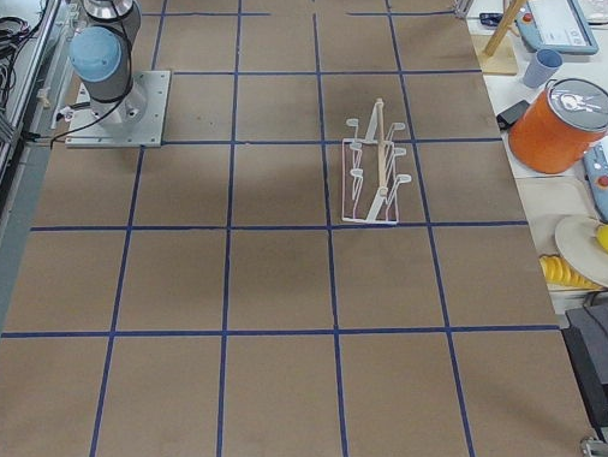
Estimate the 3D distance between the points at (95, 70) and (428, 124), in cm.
85.5
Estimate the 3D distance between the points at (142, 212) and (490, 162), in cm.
89.1
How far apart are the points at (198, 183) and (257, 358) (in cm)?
43.7
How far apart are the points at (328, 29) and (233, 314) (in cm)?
89.9
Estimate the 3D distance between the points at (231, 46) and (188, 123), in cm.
30.0
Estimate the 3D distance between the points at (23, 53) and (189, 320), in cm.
186.4
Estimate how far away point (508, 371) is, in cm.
90.5
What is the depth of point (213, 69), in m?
1.307
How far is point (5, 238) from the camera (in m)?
1.901
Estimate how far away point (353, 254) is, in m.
1.026
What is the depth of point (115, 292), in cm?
98.5
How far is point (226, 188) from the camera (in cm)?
111.6
